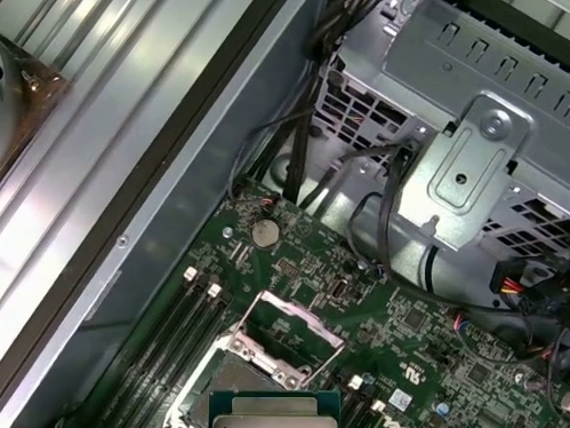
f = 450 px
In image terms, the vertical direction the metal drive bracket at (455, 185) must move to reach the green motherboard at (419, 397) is down.
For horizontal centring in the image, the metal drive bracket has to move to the left.
